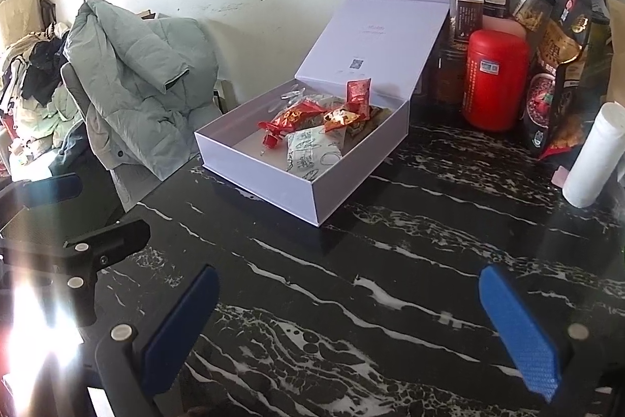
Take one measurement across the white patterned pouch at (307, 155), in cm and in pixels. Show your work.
True size ≈ 6.4 cm
Endpoints: (287, 160), (339, 148)
Size in the image = √((339 - 287)² + (160 - 148)²) = 53 px
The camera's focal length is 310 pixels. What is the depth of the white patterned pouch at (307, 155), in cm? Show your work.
Distance from the camera = focal length · true size / size in the image = 310 · 6.4 / 53 = 37.4 cm
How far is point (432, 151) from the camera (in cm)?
43.9
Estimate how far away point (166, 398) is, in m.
0.176
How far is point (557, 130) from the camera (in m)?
0.390
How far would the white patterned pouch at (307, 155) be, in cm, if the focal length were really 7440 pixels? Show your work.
Distance from the camera = focal length · true size / size in the image = 7440 · 6.4 / 53 = 898.4 cm
